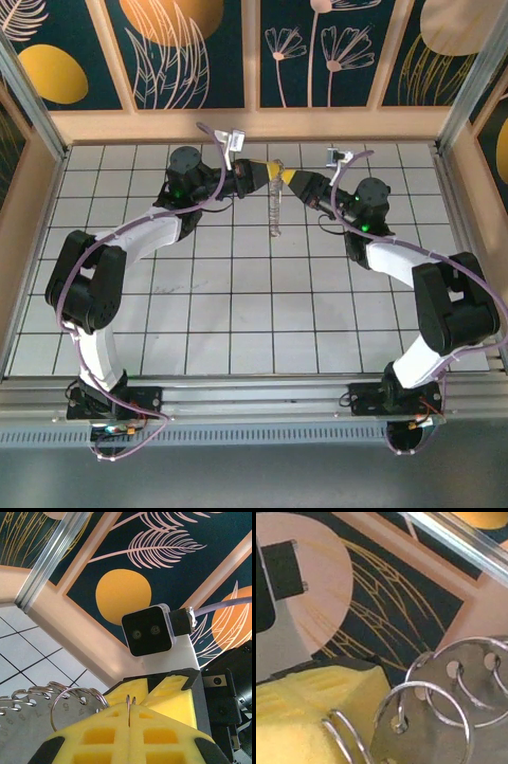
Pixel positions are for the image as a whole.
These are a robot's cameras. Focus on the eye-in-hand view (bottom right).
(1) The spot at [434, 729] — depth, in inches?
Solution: 4.4 inches
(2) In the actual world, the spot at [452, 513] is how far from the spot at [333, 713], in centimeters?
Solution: 74.1 centimeters
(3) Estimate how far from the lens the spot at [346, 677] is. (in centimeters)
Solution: 13.5 centimeters
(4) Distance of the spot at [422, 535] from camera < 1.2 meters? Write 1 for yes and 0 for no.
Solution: 1
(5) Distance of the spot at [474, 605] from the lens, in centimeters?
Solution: 82.9 centimeters
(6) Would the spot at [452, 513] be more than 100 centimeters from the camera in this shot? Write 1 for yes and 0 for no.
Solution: 0
